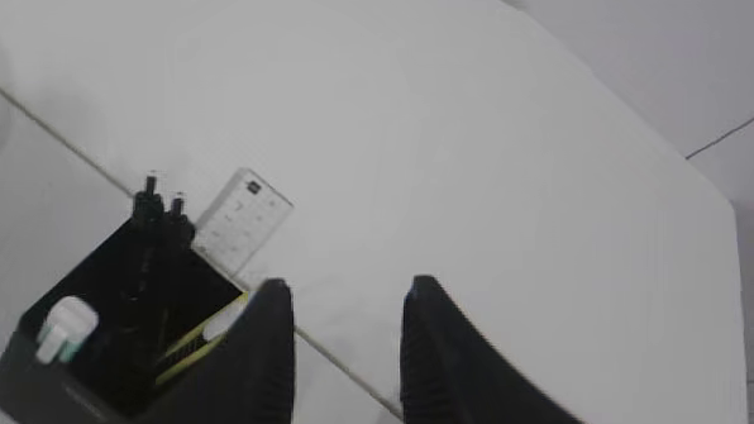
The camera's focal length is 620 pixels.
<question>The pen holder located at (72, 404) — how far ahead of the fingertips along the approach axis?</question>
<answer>9.5cm.</answer>
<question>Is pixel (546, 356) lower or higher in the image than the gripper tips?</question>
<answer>Lower.</answer>
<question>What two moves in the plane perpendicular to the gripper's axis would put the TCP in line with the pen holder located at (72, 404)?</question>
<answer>Left by 10.9cm, then down by 12.1cm.</answer>
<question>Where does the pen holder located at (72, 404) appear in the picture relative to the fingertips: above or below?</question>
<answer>Below.</answer>
